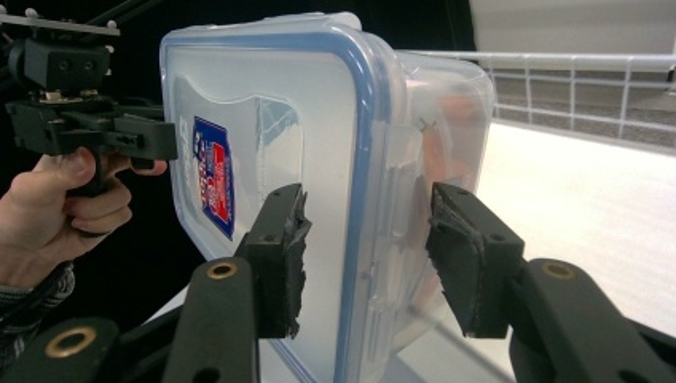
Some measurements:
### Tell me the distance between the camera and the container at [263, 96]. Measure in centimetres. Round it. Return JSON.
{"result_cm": 14}

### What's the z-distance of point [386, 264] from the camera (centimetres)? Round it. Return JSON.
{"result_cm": 10}

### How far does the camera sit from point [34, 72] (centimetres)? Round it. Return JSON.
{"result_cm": 23}

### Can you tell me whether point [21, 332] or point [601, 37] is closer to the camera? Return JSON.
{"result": "point [21, 332]"}

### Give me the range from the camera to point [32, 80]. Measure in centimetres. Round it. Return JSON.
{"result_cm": 23}

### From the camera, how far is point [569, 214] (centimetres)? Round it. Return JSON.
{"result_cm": 40}

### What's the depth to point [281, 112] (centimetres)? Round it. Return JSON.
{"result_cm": 12}

